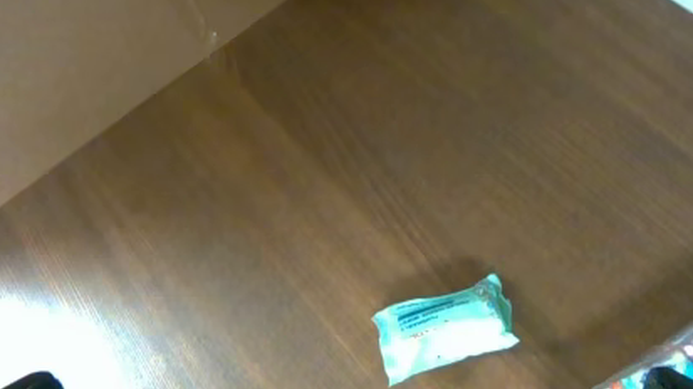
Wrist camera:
The distance between the camera and the surface at (416, 34) comes out to 630 millimetres.
The surface at (151, 176) and the surface at (423, 366) are 353 millimetres apart.
The estimated depth of the surface at (341, 378) from the camera is 481 millimetres.
Measured from the camera, the surface at (423, 366) is 453 millimetres away.
Between the surface at (282, 317) and the surface at (151, 176), the nearer to the camera turns out to be the surface at (282, 317).
Of the pair the surface at (284, 114) and the surface at (613, 366), the one farther out is the surface at (284, 114).
As the crow flies, the surface at (416, 34) to the surface at (282, 317) is 352 millimetres.
